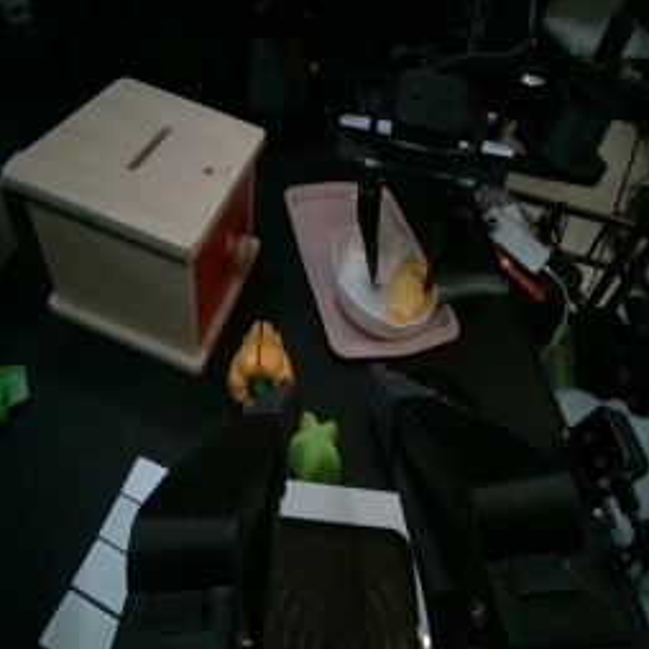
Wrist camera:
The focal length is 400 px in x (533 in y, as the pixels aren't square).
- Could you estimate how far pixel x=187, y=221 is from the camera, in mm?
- 267 millimetres
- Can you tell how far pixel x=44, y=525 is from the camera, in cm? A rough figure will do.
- 26 centimetres
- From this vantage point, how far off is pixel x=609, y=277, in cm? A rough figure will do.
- 193 centimetres
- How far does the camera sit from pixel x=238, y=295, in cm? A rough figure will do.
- 39 centimetres
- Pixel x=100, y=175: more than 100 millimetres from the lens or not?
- yes
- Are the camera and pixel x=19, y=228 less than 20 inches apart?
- yes
